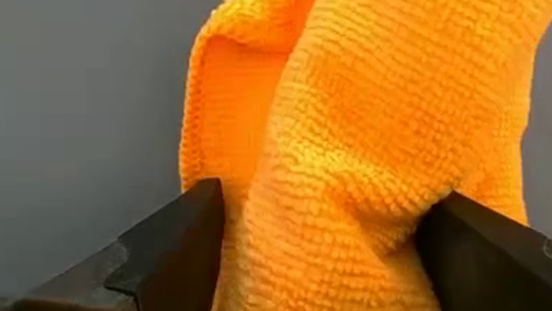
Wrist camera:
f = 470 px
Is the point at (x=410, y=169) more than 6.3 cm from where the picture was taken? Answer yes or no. Yes.
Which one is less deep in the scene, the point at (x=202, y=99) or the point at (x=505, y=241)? The point at (x=505, y=241) is the nearer one.
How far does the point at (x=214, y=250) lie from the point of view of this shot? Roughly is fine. Roughly 10 cm from the viewpoint.
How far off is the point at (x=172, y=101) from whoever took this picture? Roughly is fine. The depth is 11 cm.
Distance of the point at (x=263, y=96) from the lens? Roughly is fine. Close to 11 cm.
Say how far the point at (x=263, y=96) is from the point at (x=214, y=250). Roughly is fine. Straight line: 4 cm.
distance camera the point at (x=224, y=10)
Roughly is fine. Estimated at 11 cm.
